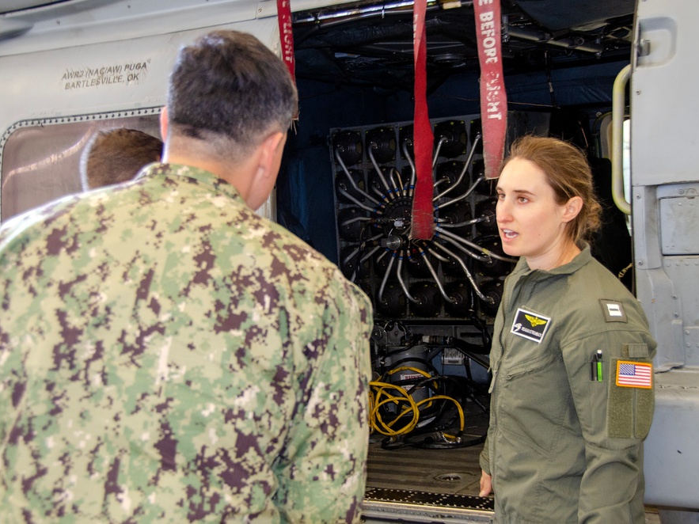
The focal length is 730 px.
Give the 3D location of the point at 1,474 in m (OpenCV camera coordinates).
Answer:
(-0.57, 0.35, 1.21)

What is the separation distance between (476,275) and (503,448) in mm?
3477

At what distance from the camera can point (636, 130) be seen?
270cm

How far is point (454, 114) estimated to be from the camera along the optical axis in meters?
6.70

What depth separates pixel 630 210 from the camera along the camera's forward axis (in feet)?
9.10

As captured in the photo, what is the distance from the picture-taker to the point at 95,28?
409 cm

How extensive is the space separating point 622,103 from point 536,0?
4.08ft

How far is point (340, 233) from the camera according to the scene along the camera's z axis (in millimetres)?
5893

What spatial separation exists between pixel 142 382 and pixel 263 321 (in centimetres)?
21

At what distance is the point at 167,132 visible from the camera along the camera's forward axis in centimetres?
136

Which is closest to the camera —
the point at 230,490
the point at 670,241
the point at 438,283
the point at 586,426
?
the point at 230,490

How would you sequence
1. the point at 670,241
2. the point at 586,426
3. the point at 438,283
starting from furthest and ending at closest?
the point at 438,283, the point at 670,241, the point at 586,426

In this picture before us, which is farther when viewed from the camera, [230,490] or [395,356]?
[395,356]

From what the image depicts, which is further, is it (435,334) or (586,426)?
(435,334)

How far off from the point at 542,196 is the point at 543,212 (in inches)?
2.0

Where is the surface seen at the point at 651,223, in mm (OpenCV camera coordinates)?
(1132, -144, 2723)

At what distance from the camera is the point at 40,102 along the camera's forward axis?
13.2ft

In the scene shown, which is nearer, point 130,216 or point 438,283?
point 130,216

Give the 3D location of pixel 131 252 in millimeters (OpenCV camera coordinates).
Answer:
(-362, -16, 1222)

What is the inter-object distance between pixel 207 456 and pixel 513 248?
123 centimetres

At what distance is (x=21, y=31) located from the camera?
4271 mm

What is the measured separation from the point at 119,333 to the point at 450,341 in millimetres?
4528

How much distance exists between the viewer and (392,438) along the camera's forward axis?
4.59 metres
